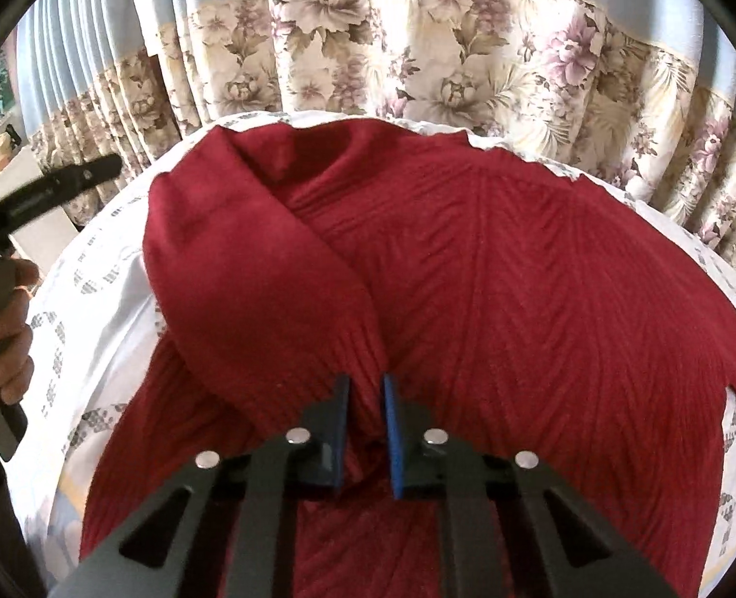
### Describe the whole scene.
A dark red knitted garment is spread out on a white patterned surface, with one sleeve folded across it. Dark gripper jaws reach in from the bottom, and a hand and a dark device are visible at the left edge. Floral curtains hang in the background.

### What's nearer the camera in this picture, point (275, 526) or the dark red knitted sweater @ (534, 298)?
point (275, 526)

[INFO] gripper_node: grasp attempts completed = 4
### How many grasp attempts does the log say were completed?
The log says 4 grasp attempts were completed.

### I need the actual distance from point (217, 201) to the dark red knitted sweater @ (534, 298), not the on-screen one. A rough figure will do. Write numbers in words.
twenty-two centimetres

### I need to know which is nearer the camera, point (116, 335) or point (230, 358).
point (230, 358)

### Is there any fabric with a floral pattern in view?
Yes, the curtain in the background has a floral pattern.

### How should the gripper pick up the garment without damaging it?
Pinch a fold of the fabric gently and lift it slowly so the knit doesn't snag or stretch.

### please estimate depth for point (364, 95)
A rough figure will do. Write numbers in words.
fifty-one centimetres

